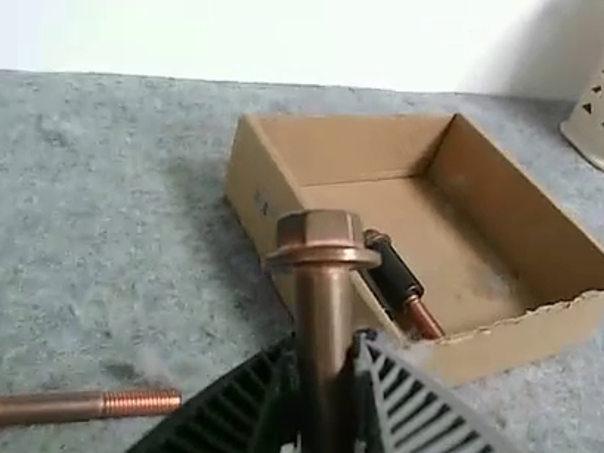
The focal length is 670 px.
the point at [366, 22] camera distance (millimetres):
481
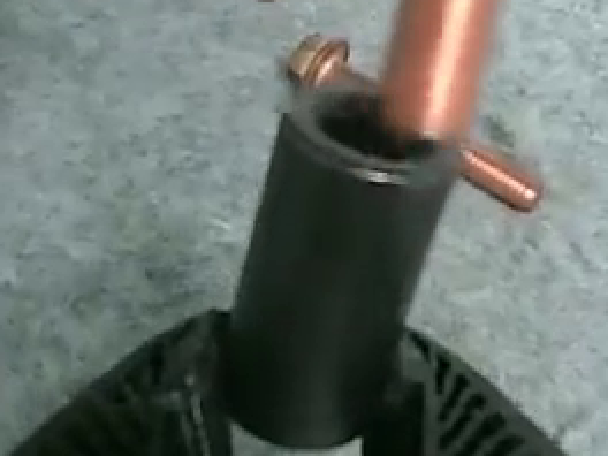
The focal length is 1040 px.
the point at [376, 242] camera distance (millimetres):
102
